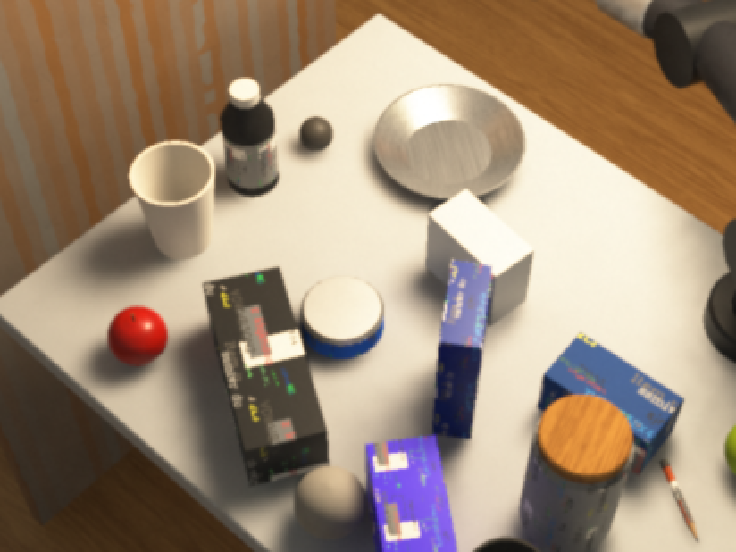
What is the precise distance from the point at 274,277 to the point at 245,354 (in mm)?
93

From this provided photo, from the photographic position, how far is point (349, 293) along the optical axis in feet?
4.55

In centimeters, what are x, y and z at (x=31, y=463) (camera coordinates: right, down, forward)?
(-44.7, 24.9, 183.6)

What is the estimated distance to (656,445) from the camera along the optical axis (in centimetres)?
129.6

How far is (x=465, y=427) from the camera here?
1311 millimetres

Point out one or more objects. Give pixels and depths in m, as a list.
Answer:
- ball (315, 133): 1.518 m
- box (411, 522): 1.186 m

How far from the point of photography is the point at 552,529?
121.9cm

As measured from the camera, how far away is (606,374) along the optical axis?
4.258 feet

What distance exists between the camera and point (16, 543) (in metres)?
1.94

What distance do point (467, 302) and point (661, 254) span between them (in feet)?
1.09

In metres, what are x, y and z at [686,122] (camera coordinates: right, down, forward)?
(0.570, -0.275, 2.411)

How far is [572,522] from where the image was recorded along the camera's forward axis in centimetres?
119.7

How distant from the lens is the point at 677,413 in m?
1.30
